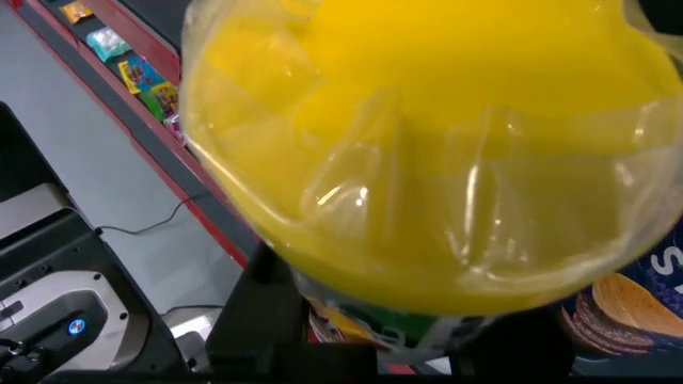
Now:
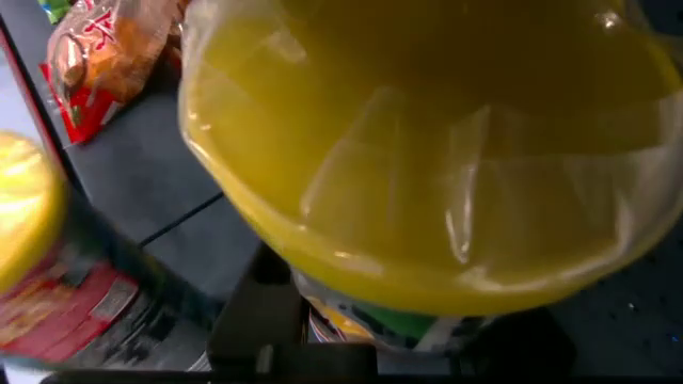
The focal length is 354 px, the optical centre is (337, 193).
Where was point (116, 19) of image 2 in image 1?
out of view
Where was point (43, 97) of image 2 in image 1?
out of view
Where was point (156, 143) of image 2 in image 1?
out of view
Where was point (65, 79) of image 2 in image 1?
out of view
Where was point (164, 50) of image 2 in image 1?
out of view
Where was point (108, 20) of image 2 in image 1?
out of view
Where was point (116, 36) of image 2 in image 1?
out of view
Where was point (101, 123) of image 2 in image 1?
out of view
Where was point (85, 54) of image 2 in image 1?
out of view
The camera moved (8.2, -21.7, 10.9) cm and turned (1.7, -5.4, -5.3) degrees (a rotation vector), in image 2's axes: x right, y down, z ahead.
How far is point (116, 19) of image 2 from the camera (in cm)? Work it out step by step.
Same point in image 1: out of view, so can't triangulate
Estimated depth: about 35.2 cm
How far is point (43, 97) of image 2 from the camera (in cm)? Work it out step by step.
Same point in image 1: out of view, so can't triangulate
Estimated depth: about 43.5 cm
